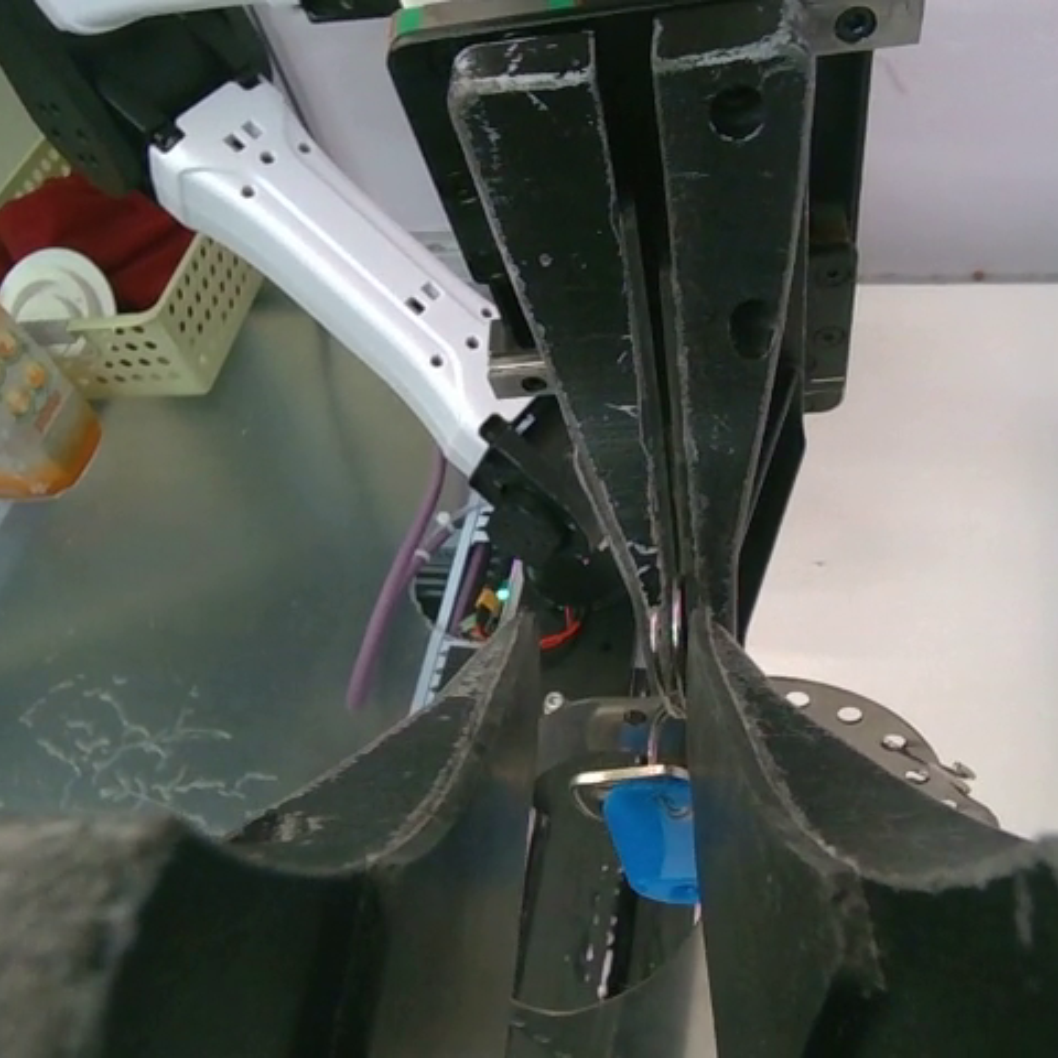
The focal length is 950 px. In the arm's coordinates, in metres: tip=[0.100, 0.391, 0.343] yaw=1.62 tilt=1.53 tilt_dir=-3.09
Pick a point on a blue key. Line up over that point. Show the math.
Blue key: at (649, 803)
Where the gripper would land: (723, 1017)
Error right in the picture ≈ 0.002 m
Error up in the picture ≈ -0.015 m (measured in the arm's xy plane; from this camera angle, the point appears above the landing spot)
Picture right, in the arm's axes = (cos(yaw), sin(yaw)) = (cos(1.62), sin(1.62)) = (-0.049, 0.999)
Picture up, in the arm's axes = (-sin(yaw), cos(yaw)) = (-0.999, -0.049)
Move = error right × picture right + error up × picture up = 0.002 × (-0.049, 0.999) + (-0.015) × (-0.999, -0.049) = (0.015, 0.003) m
New position = tip + move = (0.100, 0.391) + (0.015, 0.003) = (0.115, 0.394) m
Length of the move = √(0.015² + 0.003²) = 0.015 m
Lined up before the move (within 0.02 m)? 0.015 < 0.02, so yes
